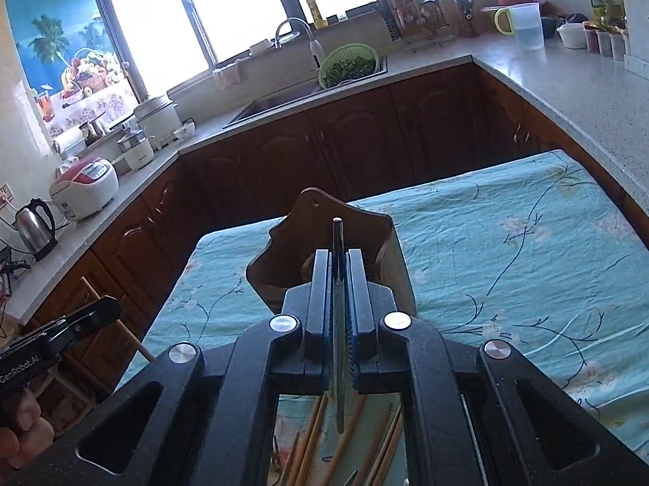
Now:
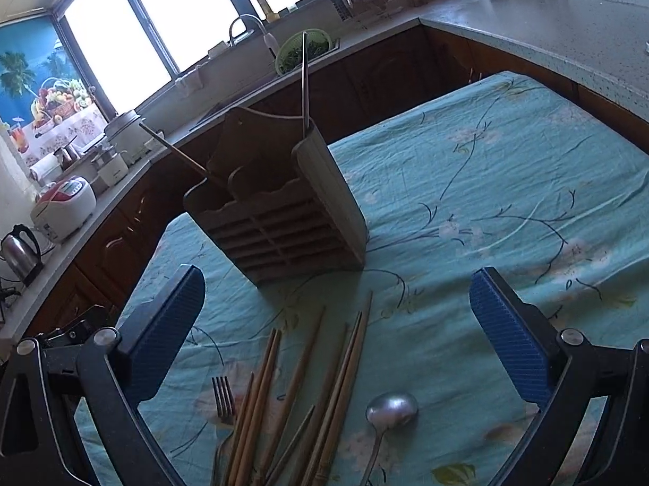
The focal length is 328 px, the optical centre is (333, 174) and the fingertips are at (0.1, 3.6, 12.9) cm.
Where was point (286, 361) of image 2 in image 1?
[332, 427]
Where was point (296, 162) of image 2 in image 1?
[378, 271]
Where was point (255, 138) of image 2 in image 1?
[330, 222]
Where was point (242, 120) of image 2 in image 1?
[318, 202]
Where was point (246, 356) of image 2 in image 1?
[291, 415]
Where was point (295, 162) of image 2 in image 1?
[377, 270]
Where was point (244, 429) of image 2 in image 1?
[290, 481]
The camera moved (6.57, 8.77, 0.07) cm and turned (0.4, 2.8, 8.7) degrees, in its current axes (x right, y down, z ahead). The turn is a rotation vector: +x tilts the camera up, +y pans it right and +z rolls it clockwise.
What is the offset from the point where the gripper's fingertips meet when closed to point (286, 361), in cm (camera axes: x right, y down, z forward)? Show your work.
Same point in image 1: (332, 427)
Lens distortion: too large to triangulate
Estimated depth ≈ 25.1 cm
Right of the camera ≈ -4.1 cm
Down from the camera ≈ 16.4 cm
Offset = (right, down, depth) − fingertips = (-4.1, 16.4, 25.1) − (0.1, 3.6, 12.9) = (-4.2, 12.8, 12.2) cm
Between the fingers? no
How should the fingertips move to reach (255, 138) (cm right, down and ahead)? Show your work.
Same point in image 1: (330, 222)
Lens distortion: small
Without the rotation = (330, 222) rotated by (-0.4, -2.8, -8.7) degrees = (321, 226)
Parallax in y = 226 − 138 = 88 px
Pixels from centre = 226 − 174 = 52 px
Depth = (focal length × move down − pixels from centre × move ahead) ÷ parallax = (328 × 8.77 − 52 × 0.07) ÷ 88 = (2876.56 − 3.64) ÷ 88 = 2872.92 ÷ 88 = 32.6 cm
Right of the camera ≈ -8.0 cm
Down from the camera ≈ -3.7 cm
Offset = (right, down, depth) − fingertips = (-8.0, -3.7, 32.6) − (0.1, 3.6, 12.9) = (-8.1, -7.3, 19.7) cm
Between the fingers? no
